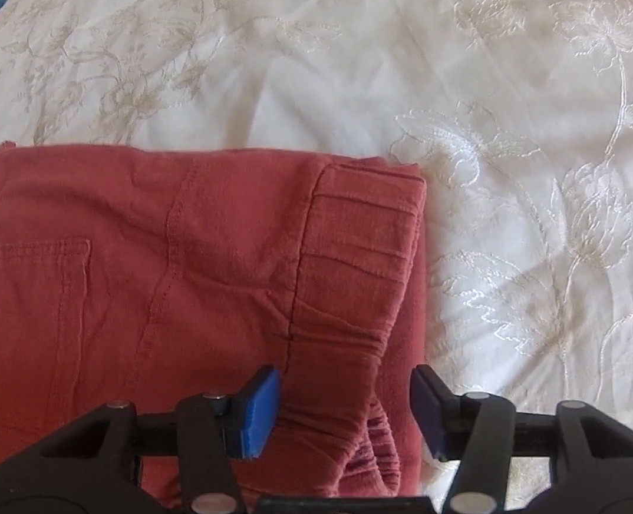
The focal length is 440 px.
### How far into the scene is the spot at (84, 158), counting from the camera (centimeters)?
20.7 cm

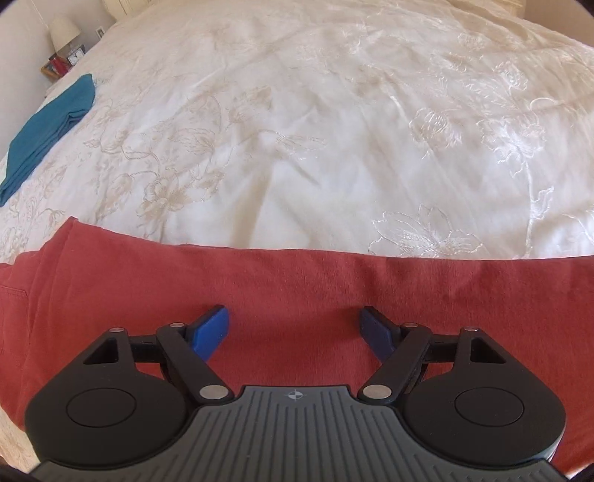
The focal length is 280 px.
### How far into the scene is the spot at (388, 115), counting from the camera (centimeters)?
22.9 cm

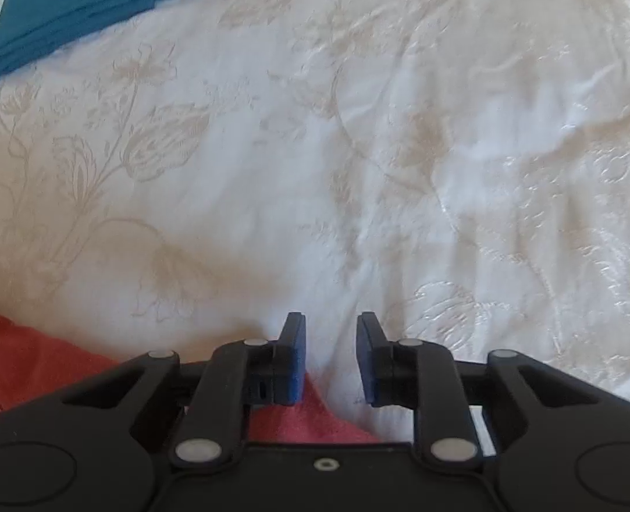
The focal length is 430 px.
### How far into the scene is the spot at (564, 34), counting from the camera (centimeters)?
24.3 cm

